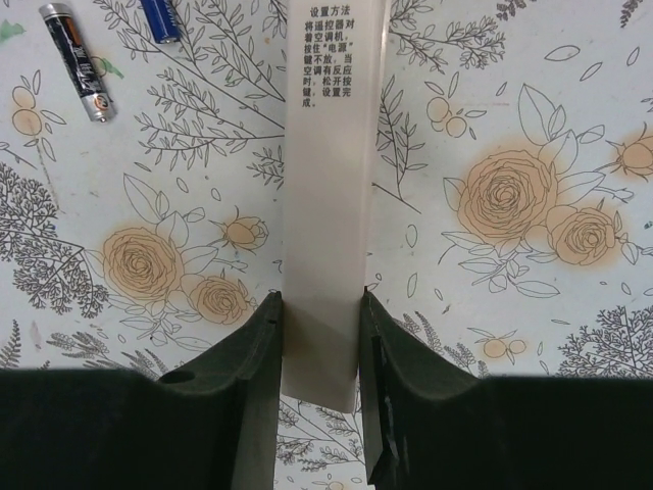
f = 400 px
What depth would a depth sensor at the camera report for point (396,231)?
[A] 181 millimeters
[B] 282 millimeters
A
quick check: point (511,191) or point (328,350) closer to cam?
[A] point (511,191)
[B] point (328,350)
B
I need to know if point (255,71) is closer than 300 millimeters to the camera.
[A] Yes
[B] No
A
Which is the closer of the two, point (268,342) or point (513,38)?
[A] point (268,342)
[B] point (513,38)
A
Find the depth of point (186,143).
[A] 78 millimeters
[B] 172 millimeters
[C] 116 millimeters
[D] 53 millimeters
B
